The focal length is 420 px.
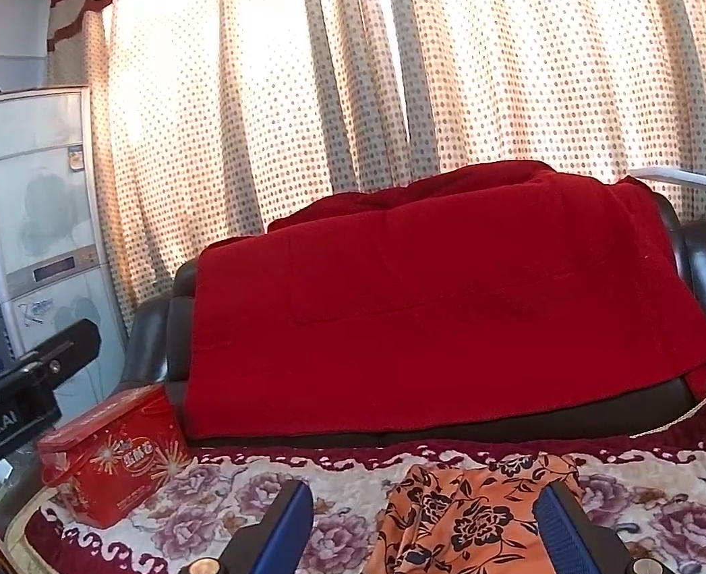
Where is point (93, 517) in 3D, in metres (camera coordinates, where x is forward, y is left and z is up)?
(0.638, 0.567, -0.426)

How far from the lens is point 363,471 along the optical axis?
703mm

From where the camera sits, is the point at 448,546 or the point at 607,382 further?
the point at 607,382

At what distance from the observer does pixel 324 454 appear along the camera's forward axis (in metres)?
0.80

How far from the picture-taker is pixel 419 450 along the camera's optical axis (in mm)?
698

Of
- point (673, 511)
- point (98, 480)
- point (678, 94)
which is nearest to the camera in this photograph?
point (673, 511)

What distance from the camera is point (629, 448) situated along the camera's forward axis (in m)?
0.57

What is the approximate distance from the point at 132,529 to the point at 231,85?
1.28m

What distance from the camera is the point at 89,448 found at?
0.67 m

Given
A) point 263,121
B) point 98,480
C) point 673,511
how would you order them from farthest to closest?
point 263,121, point 98,480, point 673,511

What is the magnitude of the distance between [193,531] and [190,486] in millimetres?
178

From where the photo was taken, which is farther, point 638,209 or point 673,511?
point 638,209

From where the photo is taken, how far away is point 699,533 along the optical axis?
0.32m

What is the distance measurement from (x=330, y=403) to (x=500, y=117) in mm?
877

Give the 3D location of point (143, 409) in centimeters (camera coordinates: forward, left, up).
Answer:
(81.5, 47.9, -24.3)

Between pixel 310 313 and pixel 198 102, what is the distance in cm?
90.0

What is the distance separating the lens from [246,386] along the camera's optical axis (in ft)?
3.23

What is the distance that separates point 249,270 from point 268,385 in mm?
333

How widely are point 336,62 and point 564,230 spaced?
2.718 ft

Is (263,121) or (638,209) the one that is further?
(263,121)

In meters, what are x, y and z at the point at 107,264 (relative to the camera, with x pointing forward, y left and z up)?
(1.472, 0.995, 0.139)

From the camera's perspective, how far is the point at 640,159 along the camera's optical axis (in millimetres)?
938

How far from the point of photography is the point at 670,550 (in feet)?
1.04
